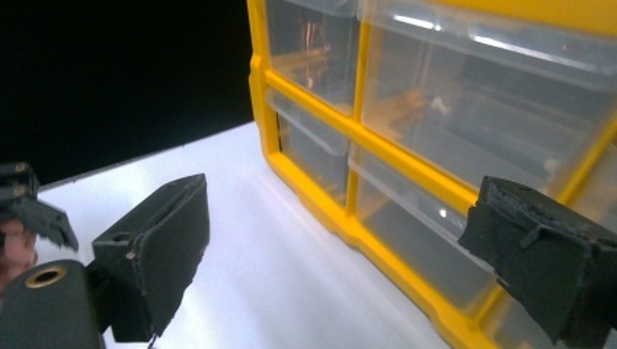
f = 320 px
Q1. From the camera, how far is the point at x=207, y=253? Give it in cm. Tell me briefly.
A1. About 28.3 cm.

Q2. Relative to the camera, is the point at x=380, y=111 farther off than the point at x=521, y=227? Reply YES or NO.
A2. YES

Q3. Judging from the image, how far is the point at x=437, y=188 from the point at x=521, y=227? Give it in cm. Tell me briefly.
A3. It comes to 10.2 cm.

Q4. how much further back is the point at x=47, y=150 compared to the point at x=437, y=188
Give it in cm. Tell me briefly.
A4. 34.5 cm.

